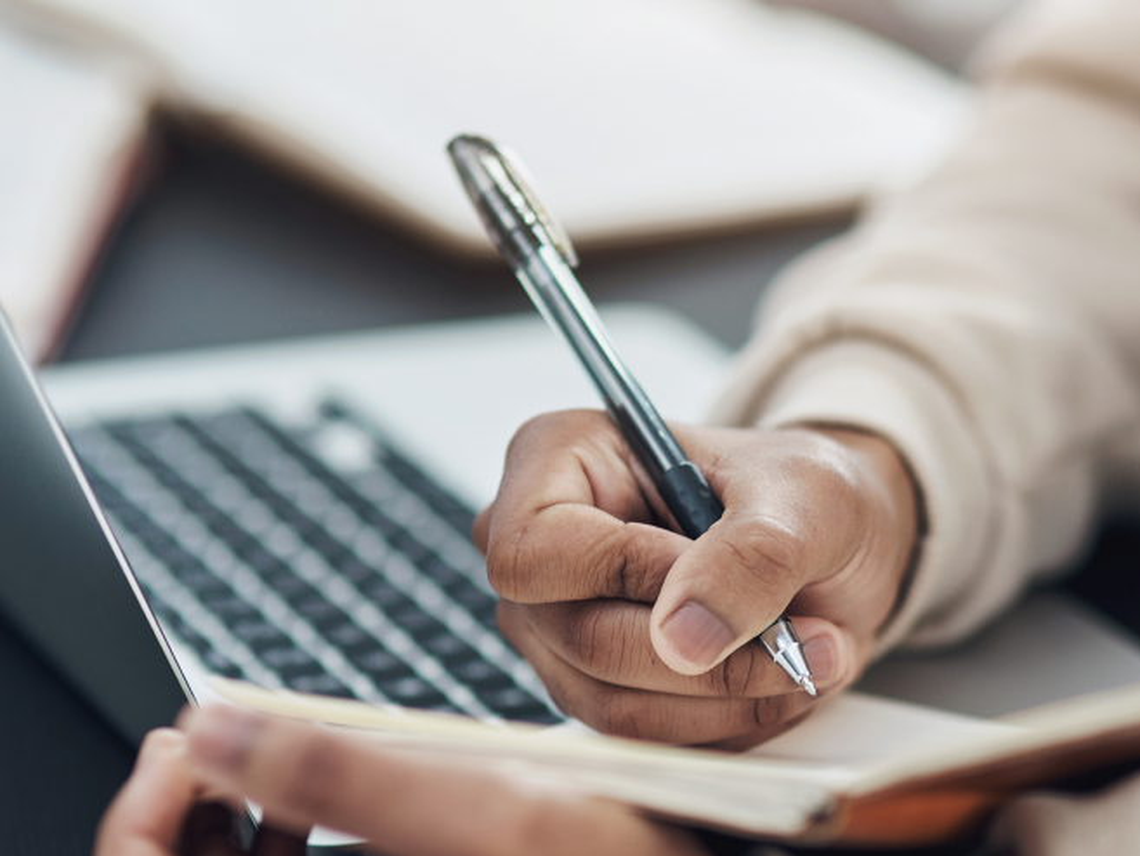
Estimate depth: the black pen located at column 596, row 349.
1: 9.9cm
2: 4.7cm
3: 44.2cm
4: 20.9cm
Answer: 3
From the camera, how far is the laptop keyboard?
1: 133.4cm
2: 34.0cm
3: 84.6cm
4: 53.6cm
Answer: 4
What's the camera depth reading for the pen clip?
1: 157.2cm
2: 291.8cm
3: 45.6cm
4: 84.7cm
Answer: 3
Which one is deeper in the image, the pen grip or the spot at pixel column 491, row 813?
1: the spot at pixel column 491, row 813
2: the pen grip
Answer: 2
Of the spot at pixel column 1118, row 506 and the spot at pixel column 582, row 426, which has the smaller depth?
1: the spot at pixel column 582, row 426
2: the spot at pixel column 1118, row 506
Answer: 1
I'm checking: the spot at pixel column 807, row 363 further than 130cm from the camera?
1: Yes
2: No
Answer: 2
